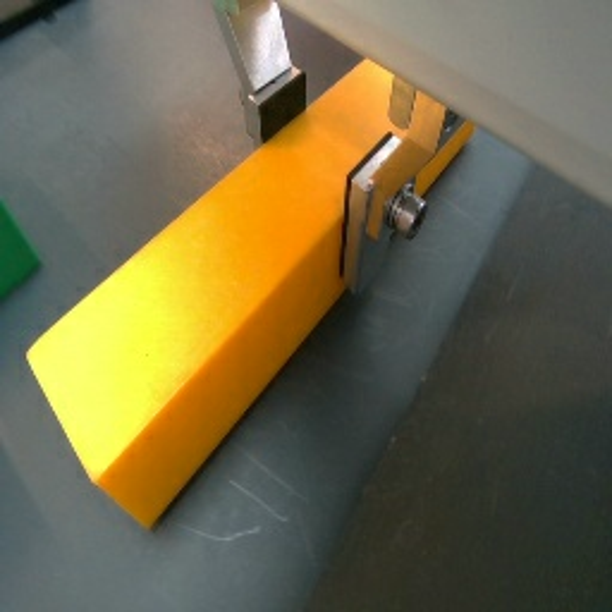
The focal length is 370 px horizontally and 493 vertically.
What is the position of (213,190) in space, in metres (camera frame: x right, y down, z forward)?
(-0.028, -0.029, 0.122)

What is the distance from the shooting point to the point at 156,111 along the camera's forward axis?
0.646 ft

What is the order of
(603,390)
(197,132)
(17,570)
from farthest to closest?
(197,132) > (17,570) > (603,390)

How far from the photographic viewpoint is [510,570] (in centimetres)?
7.7

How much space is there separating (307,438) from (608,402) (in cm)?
8.4

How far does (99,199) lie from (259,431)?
0.11 m

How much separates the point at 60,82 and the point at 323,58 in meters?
0.15

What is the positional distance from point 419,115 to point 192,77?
6.15 inches

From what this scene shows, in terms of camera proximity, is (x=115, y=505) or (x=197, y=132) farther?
(x=197, y=132)

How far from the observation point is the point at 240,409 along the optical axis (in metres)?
0.12

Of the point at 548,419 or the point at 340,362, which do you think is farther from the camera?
the point at 340,362

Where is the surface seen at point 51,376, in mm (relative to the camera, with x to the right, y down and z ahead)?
(-62, 13, 93)

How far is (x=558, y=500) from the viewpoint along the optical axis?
0.08 meters

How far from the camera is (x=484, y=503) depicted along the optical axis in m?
0.09

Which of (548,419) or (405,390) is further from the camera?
(405,390)

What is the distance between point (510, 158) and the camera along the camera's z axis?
7.60 inches

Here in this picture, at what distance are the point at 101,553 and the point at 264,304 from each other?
0.253 ft

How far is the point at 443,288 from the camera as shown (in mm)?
158

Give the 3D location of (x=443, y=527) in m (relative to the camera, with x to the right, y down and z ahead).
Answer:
(0.036, 0.041, 0.092)

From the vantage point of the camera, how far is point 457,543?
0.288 feet

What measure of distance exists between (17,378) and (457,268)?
17.7 cm

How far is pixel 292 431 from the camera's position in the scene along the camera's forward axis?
0.430ft

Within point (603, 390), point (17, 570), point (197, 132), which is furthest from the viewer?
point (197, 132)
